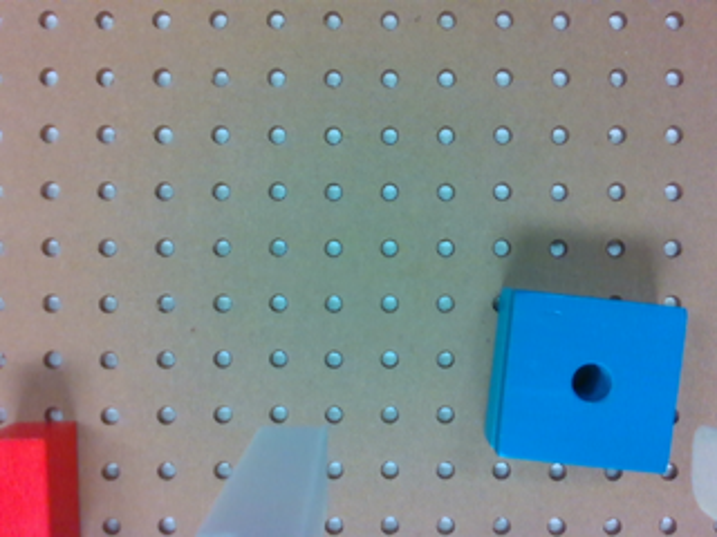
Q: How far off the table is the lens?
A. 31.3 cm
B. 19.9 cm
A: A
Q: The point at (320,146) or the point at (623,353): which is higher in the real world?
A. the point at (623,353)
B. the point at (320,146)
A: A
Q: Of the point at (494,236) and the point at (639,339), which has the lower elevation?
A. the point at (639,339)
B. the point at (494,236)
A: B
